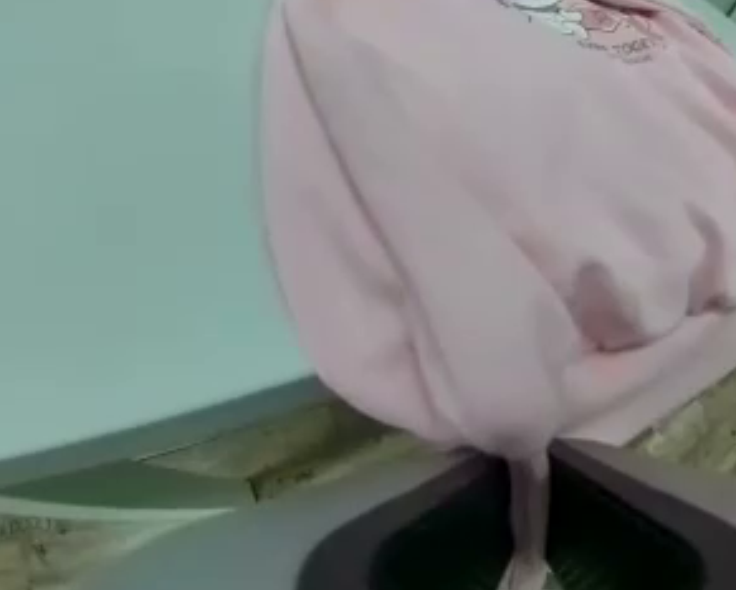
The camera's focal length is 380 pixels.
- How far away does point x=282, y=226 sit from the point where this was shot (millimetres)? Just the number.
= 116
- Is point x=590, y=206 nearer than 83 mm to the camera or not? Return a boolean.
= False
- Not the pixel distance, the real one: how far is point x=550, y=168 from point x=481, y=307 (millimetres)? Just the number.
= 58
